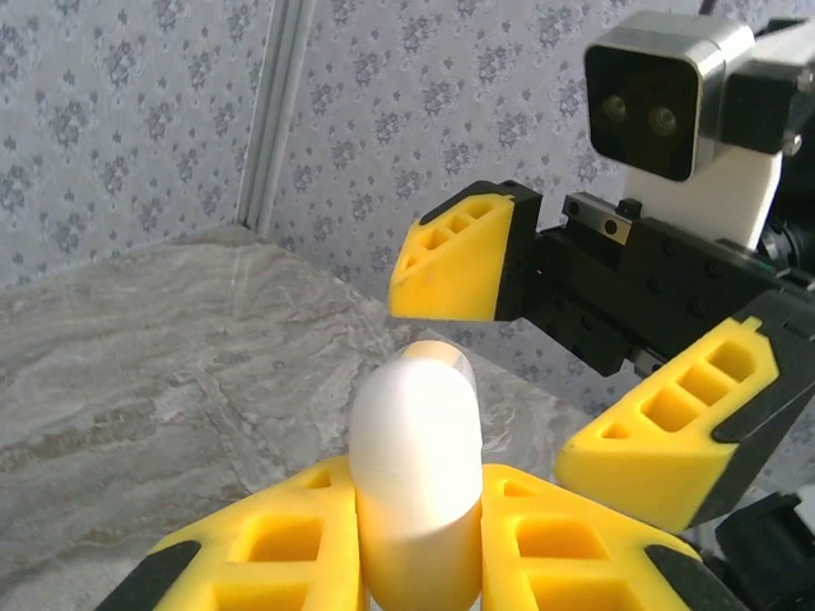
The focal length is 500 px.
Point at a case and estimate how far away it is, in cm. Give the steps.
Location: (417, 446)
Edge pixels: (352, 475), (481, 475)
Size in pixels = 481 − 352 = 129 px
True size ≈ 1.8 cm
Distance from the camera = focal length × true size / size in pixels = 500 × 1.8 / 129 = 7.0 cm
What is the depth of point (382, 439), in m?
0.067
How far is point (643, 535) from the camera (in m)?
0.061
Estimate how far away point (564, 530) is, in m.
0.065
